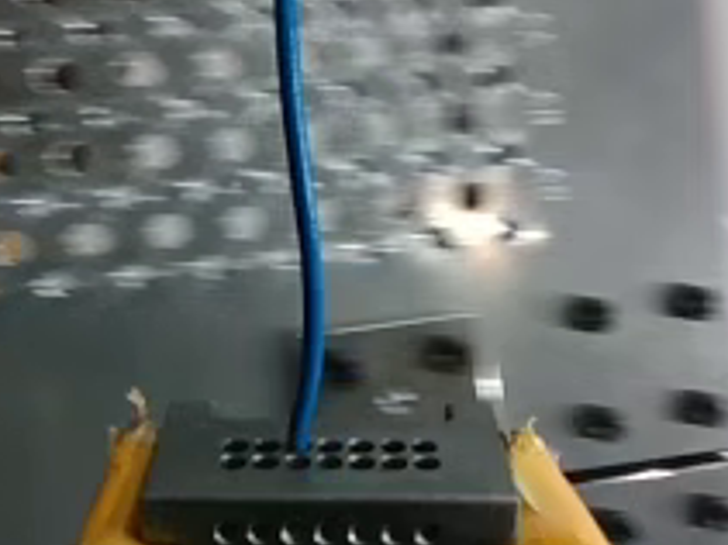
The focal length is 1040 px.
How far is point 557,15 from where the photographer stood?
0.908ft

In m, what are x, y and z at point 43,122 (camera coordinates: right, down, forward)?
(-0.078, -0.037, 0.252)

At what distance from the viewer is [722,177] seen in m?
0.291

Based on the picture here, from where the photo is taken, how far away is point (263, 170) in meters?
0.264

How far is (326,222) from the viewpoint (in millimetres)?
268

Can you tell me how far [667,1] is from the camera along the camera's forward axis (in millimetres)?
283

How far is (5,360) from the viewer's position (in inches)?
10.01

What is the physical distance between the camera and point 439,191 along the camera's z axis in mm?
274

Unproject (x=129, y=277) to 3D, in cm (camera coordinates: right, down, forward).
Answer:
(-5.9, 0.1, 25.9)

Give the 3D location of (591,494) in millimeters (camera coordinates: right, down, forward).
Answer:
(63, 62, 289)

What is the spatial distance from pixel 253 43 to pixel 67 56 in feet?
0.149

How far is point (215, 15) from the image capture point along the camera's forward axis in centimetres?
25.9

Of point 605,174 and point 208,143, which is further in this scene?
point 605,174

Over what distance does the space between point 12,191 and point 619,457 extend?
17.6 cm

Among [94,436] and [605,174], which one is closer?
[94,436]

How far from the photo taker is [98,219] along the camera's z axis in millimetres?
256

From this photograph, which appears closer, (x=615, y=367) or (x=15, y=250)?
(x=15, y=250)

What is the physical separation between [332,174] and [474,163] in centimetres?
3.8

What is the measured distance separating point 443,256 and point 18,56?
0.117 m

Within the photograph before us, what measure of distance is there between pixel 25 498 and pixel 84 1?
124mm

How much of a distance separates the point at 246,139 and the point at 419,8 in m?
0.055
